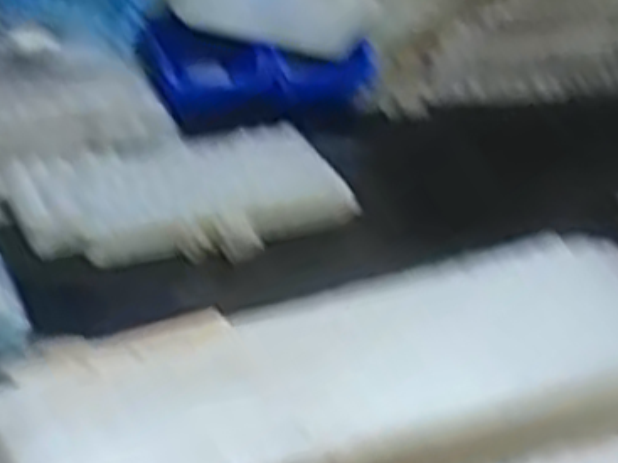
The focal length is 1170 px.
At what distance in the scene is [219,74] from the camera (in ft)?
4.176

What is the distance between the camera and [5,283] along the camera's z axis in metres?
0.938

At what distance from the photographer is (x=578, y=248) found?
82.3 cm

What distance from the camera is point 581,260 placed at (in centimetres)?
81.8

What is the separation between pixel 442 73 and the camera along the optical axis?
1.340 metres

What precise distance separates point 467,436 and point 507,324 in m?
0.099

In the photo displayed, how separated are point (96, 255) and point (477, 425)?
411mm

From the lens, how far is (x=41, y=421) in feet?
1.996

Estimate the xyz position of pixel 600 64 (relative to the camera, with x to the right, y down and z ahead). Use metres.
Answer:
(0.325, -0.188, 1.414)

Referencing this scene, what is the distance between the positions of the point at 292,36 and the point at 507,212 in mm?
283

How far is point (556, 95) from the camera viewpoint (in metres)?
1.425

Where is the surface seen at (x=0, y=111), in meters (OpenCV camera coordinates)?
(-0.291, -0.114, 1.089)

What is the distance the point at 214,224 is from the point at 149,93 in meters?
0.177

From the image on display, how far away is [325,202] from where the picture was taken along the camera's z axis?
1.099 m

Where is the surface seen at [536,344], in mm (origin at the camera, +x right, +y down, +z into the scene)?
(144, 73, 787)

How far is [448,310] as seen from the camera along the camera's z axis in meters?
0.796
